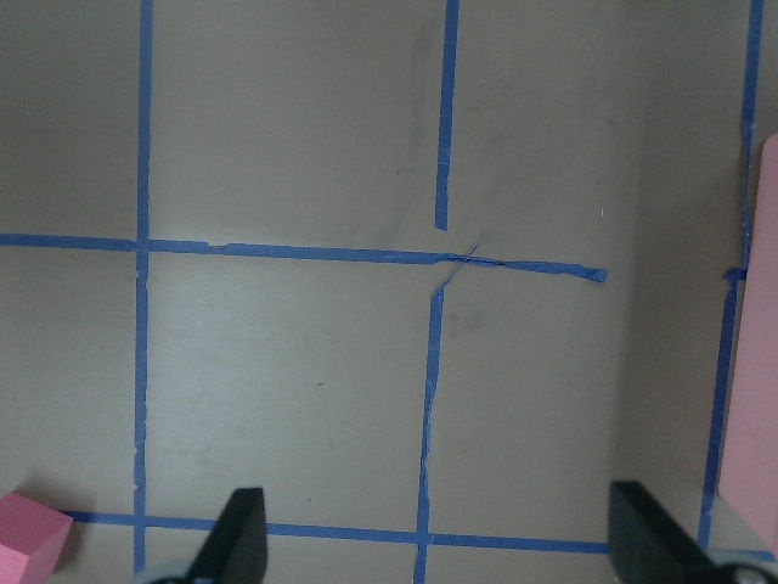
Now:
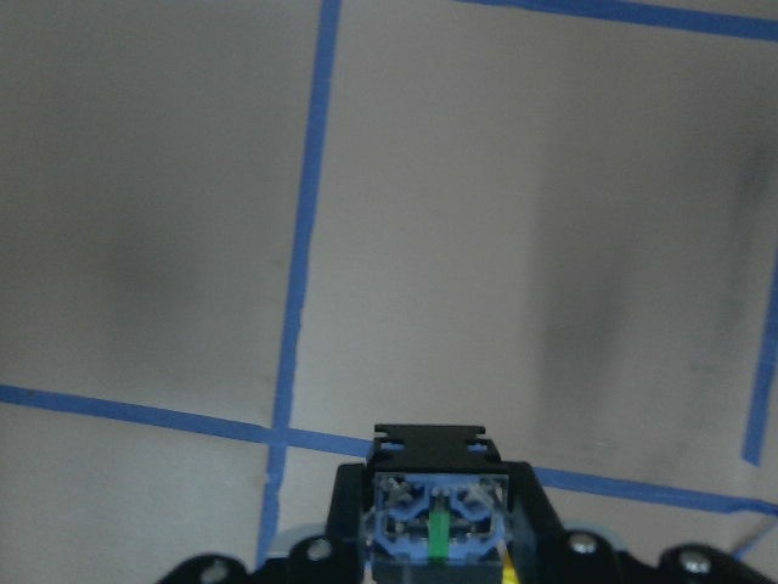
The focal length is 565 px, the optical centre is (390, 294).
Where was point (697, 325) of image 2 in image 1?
[395, 144]
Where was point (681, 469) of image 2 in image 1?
[398, 238]
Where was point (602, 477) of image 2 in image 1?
[350, 249]
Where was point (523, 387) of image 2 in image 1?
[292, 196]
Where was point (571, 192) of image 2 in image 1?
[306, 67]
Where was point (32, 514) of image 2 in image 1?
out of view
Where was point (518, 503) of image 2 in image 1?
on the gripper
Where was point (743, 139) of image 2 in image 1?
[406, 23]
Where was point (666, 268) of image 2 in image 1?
[371, 109]
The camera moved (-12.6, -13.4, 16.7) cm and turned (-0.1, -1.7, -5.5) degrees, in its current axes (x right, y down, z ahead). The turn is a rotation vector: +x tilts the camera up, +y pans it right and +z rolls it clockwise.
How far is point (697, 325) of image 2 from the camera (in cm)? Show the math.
Match in image 1: (395, 144)
Lens distortion: small
With the camera's turn undone = (395, 144) rotated by (0.1, 1.7, 5.5) degrees = (426, 145)
Shift in x = 426 − 697 = -271 px
Pixels from centre = 426 − 390 = 36 px
Depth = (focal length × move right − pixels from centre × move ahead) ÷ shift = (565 × (-12.6) − 36 × 16.7) ÷ (-271) = (-7119 − 601.2) ÷ (-271) = -7720.2 ÷ (-271) = 28.5 cm
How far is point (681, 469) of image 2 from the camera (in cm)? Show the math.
Match in image 1: (398, 238)
Lens distortion: small
With the camera's turn undone = (398, 238) rotated by (0.1, 1.7, 5.5) degrees = (420, 239)
Shift in x = 420 − 681 = -261 px
Pixels from centre = 420 − 390 = 30 px
Depth = (focal length × move right − pixels from centre × move ahead) ÷ shift = (565 × (-12.6) − 30 × 16.7) ÷ (-261) = (-7119 − 501) ÷ (-261) = -7620 ÷ (-261) = 29.2 cm
